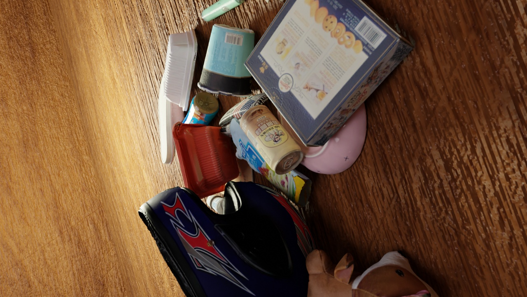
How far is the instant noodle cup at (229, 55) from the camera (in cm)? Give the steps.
Edges: (226, 25), (226, 95)
Actual size ≈ 13.4 cm
Size in pixels = 95 − 25 = 70 px
Focal length ≈ 380 px
Distance from the camera = focal length × actual size ÷ size in pixels = 380 × 13.4 ÷ 70 = 72.7 cm
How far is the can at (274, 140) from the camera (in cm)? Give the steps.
Edges: (247, 110), (294, 169)
Actual size ≈ 12.4 cm
Size in pixels = √((294 − 247)² + (169 − 110)²) = 75 px
Distance from the camera = focal length × actual size ÷ size in pixels = 380 × 12.4 ÷ 75 = 62.8 cm
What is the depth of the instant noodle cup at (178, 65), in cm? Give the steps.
Edges: (192, 29), (181, 107)
Actual size ≈ 18.9 cm
Size in pixels = √((192 − 181)² + (107 − 29)²) = 79 px
Distance from the camera = focal length × actual size ÷ size in pixels = 380 × 18.9 ÷ 79 = 90.9 cm
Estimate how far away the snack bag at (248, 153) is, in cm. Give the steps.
Edges: (226, 126), (310, 195)
Actual size ≈ 20.1 cm
Size in pixels = √((310 − 226)² + (195 − 126)²) = 109 px
Distance from the camera = focal length × actual size ÷ size in pixels = 380 × 20.1 ÷ 109 = 70.1 cm
